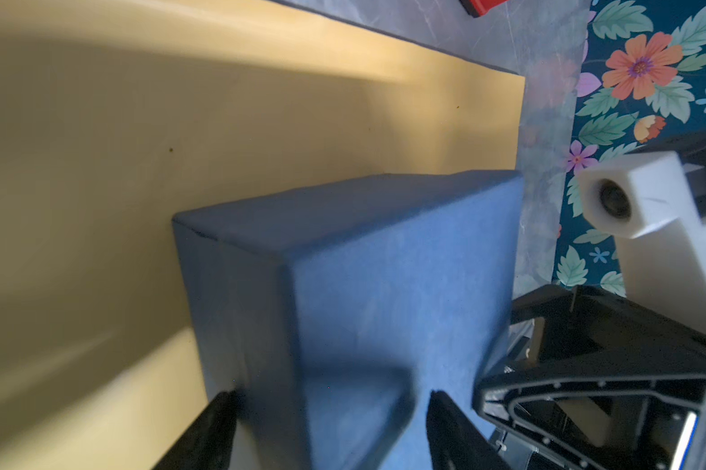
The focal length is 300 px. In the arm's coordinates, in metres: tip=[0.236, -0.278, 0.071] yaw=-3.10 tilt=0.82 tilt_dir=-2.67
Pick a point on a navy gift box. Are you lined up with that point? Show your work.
Navy gift box: at (357, 342)
Where the gripper would land if it went straight down: (339, 405)
Gap right in the picture ≈ -0.009 m, after correcting for the viewing angle (in raw pixels, the point is right of the landing spot)
Gap up in the picture ≈ 0.028 m
Picture right, in the arm's axes = (cos(yaw), sin(yaw)) = (cos(-3.10), sin(-3.10)) = (-0.999, -0.042)
Picture up, in the arm's axes = (-sin(yaw), cos(yaw)) = (0.042, -0.999)
Move = gap right × picture right + gap up × picture up = -0.009 × (-0.999, -0.042) + 0.028 × (0.042, -0.999) = (0.010, -0.028) m
New position = tip + move = (0.236, -0.278) + (0.010, -0.028) = (0.246, -0.306) m
Length of the move = √(0.010² + (-0.028)²) = 0.030 m
Lined up (within 0.02 m)? 0.030 ≥ 0.02, so no
